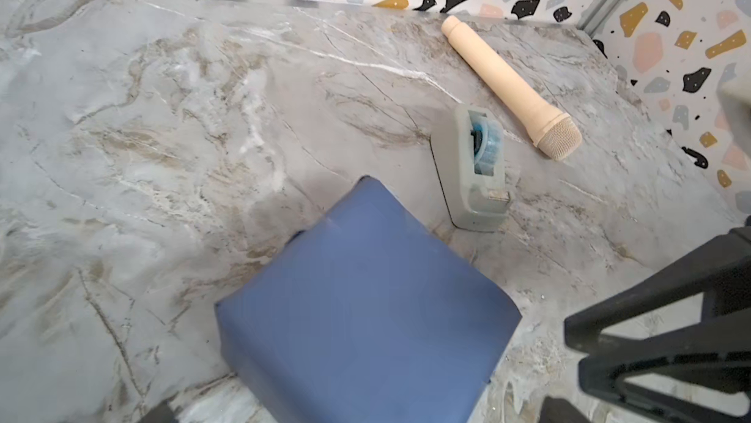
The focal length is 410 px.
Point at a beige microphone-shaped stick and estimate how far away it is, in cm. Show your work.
Position in the image: (555, 135)
Edge pixels: (444, 35), (574, 150)
Span in pixels = sqrt((574 - 444)^2 + (150 - 35)^2) = 174 px
Physical span ≈ 22.2 cm
Depth = focal length * physical span / span in pixels = 410 * 22.2 / 174 = 52.3 cm
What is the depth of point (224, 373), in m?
0.27
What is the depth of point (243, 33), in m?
0.45
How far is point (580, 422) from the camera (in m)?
0.08
